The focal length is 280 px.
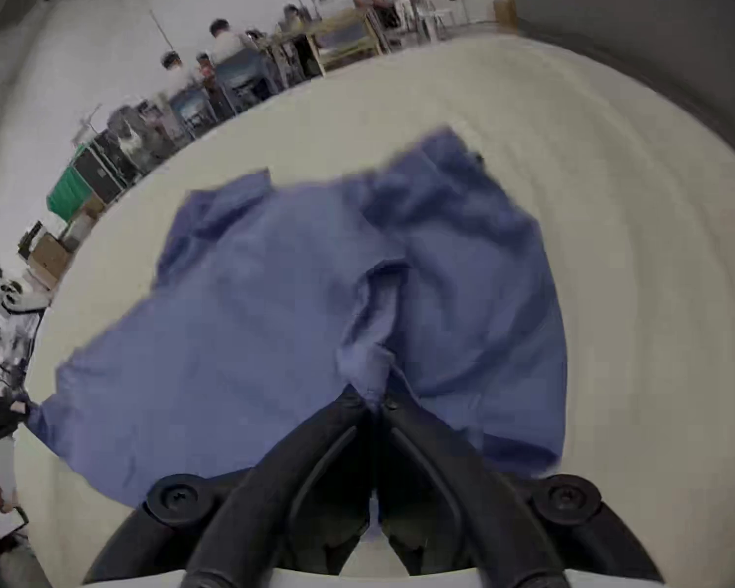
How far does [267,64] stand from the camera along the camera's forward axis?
2013 mm

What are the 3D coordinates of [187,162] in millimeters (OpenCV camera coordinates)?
(-473, -331, 576)

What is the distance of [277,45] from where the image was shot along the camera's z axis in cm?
222.0

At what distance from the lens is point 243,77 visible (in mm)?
1963

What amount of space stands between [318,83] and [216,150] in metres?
0.298

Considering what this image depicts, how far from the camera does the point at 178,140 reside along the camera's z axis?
3.147m

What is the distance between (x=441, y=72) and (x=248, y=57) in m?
2.636

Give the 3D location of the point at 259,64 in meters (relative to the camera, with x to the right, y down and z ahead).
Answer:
(-1.053, -2.159, 1.924)

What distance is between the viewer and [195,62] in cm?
193.3

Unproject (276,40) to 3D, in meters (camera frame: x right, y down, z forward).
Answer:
(-1.030, -2.726, 2.084)

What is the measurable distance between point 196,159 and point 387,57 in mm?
535

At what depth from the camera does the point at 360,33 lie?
169.1 centimetres

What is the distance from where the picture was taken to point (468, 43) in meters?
0.435

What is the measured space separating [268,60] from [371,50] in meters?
1.083

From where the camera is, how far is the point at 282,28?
232.1 centimetres

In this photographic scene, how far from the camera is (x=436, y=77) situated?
348mm

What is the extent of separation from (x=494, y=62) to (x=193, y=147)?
82.2 cm
